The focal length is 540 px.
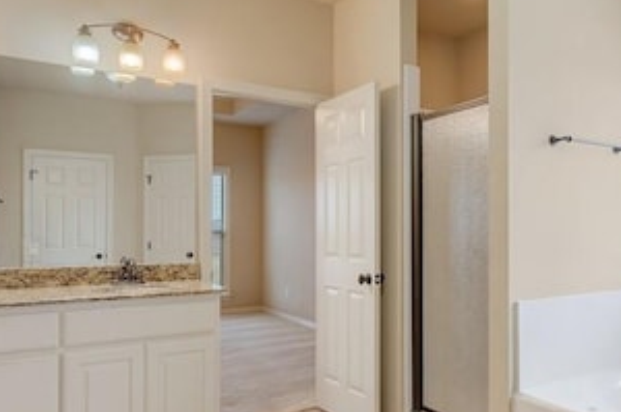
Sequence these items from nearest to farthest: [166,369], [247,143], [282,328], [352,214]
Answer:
[166,369] < [352,214] < [282,328] < [247,143]

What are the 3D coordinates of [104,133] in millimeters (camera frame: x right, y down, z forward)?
(-1046, -371, 3197)

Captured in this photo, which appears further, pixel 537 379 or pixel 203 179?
pixel 203 179

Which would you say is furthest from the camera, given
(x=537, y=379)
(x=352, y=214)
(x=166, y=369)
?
(x=352, y=214)

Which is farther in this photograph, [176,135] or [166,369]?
[176,135]

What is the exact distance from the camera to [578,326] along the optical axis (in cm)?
232

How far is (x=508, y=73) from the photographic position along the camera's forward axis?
222 cm

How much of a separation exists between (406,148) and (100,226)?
1.69 metres

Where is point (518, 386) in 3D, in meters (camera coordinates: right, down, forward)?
(0.91, 0.79, 2.15)

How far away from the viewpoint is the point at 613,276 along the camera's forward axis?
249 centimetres

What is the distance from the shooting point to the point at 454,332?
265 centimetres

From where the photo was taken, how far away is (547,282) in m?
2.27

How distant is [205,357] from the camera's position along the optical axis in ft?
9.14

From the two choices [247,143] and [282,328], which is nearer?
[282,328]

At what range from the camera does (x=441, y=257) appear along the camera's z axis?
9.10 ft

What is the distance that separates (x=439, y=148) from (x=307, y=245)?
372 cm

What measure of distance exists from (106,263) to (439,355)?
1.84 m

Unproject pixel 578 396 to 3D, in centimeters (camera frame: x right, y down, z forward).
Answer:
(116, 82, 208)

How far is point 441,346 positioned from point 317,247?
1.16 metres

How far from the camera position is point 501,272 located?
2202 millimetres

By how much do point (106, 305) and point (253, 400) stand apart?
5.16 feet

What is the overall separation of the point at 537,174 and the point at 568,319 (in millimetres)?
700

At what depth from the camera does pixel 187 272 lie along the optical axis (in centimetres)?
329
